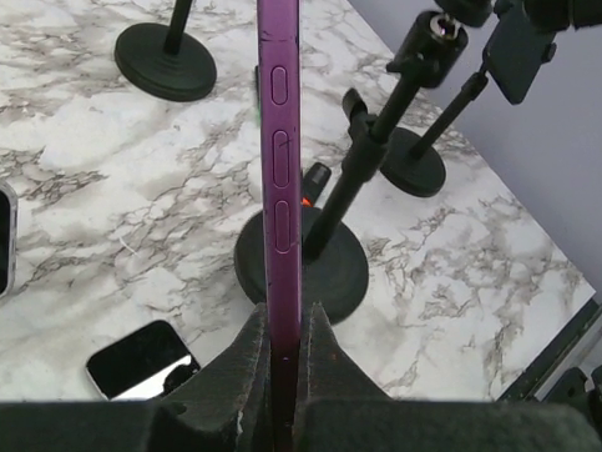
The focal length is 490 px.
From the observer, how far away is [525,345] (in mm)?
563

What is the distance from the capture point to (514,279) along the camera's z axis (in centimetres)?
62.7

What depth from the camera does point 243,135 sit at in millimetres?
561

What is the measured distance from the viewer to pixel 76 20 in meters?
0.553

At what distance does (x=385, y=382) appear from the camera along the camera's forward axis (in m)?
0.450

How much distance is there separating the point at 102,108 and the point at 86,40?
0.100m

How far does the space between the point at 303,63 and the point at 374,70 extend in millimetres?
136

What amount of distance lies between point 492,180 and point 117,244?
1.846 ft

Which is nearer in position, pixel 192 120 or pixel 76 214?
pixel 76 214

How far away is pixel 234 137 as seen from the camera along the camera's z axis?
1.817 feet

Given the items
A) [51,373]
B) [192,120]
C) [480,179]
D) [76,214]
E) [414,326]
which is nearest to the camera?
[51,373]

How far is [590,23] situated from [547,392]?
488 millimetres

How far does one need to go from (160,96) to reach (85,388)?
321mm

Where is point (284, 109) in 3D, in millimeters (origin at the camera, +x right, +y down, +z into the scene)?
(-3, -23, 97)

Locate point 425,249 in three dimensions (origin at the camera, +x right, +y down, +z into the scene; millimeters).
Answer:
(150, 28, 584)

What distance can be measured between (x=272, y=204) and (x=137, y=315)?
0.320m

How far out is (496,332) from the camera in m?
0.555

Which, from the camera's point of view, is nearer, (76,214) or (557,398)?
(76,214)

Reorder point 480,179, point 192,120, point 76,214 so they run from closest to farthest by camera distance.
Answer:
point 76,214 → point 192,120 → point 480,179

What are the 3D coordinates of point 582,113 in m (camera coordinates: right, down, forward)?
(0.395, -0.158, 0.677)

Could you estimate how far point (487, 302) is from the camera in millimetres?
579

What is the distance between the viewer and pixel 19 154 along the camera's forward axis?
0.427m
